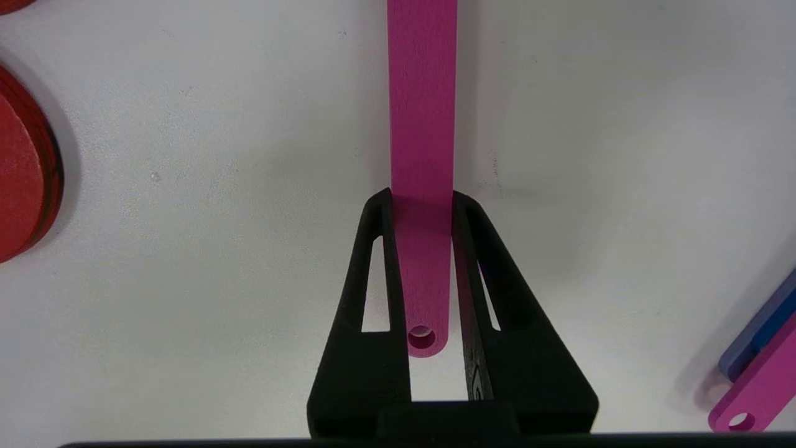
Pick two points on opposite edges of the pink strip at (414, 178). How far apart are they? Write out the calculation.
Physical size ≈ 1.6 cm
Edges: (392, 178), (452, 178)
Size in pixels = 452 − 392 = 60 px
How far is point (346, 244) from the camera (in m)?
0.132
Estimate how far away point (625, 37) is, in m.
0.114
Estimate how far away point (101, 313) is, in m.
0.137
